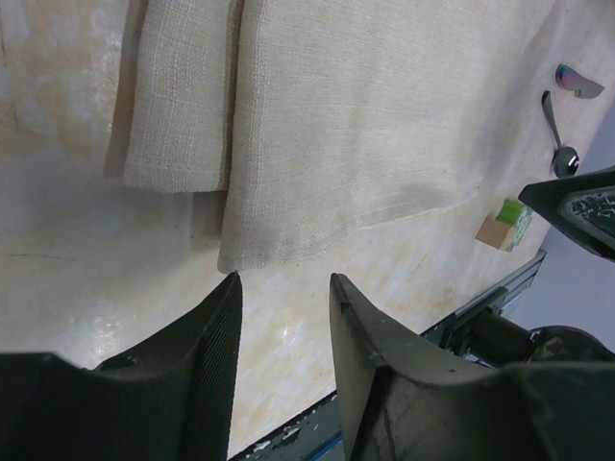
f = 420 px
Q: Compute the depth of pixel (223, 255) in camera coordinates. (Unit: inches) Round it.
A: 6 in
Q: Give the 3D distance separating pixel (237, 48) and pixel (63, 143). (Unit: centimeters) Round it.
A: 6 cm
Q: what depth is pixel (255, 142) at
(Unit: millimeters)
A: 148 mm
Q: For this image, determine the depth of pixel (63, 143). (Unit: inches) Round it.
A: 4 in
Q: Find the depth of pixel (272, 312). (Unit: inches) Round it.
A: 8 in
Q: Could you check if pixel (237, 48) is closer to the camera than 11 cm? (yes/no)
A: No
